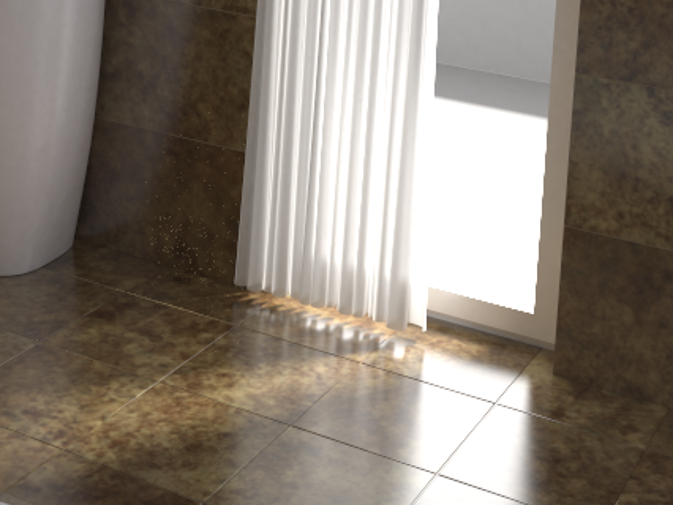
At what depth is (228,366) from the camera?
3.33m

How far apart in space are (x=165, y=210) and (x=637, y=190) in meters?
1.29

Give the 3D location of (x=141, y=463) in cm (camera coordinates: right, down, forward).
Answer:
(-39, 40, 294)

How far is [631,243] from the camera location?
10.5 feet

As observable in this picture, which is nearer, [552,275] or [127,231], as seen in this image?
[552,275]

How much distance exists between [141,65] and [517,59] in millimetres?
2627

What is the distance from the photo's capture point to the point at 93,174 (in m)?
3.85

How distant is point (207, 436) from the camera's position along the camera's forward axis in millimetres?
3047

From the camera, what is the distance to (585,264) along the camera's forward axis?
327cm

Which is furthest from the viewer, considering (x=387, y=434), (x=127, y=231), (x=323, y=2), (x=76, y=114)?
(x=127, y=231)

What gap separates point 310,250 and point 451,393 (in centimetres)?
51

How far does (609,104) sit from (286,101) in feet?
2.63

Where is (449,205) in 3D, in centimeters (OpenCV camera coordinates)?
(35, -14, 445)

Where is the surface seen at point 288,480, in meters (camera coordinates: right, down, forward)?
(-0.10, 0.42, 2.92)

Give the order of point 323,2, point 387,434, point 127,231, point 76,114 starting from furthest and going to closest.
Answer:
point 127,231
point 76,114
point 323,2
point 387,434

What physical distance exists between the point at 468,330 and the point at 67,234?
3.59ft

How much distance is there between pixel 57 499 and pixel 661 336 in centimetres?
134

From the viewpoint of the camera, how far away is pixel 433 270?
13.0ft

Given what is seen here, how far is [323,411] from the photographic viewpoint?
3.17 metres

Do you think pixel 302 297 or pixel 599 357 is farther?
pixel 302 297

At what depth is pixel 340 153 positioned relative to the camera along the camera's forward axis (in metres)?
3.43

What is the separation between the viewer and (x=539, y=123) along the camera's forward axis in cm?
533
